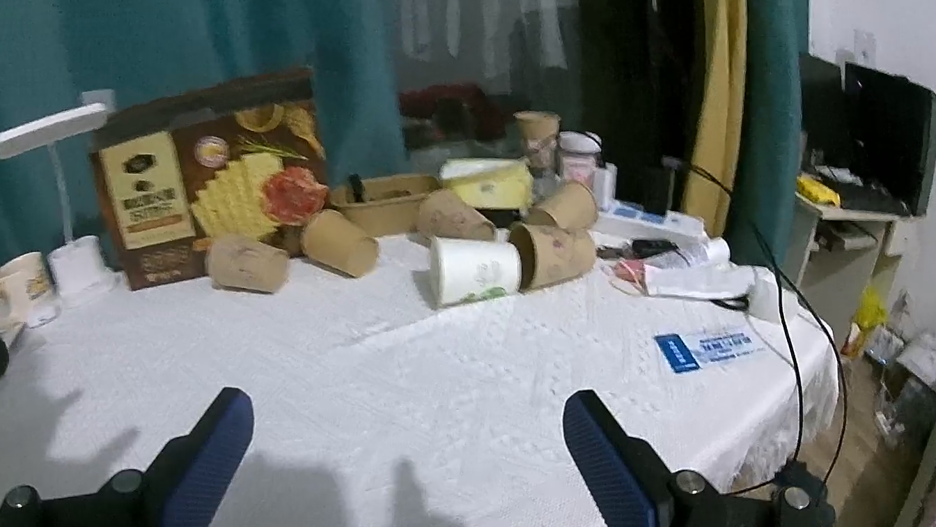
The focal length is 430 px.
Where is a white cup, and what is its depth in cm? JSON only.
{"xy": [466, 270], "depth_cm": 41.8}
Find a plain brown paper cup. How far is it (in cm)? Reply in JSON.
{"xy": [335, 242], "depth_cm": 52.2}
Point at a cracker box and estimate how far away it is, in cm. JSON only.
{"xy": [191, 169], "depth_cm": 50.6}
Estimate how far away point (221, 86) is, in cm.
47.4
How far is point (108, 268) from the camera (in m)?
0.625
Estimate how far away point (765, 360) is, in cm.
29.6
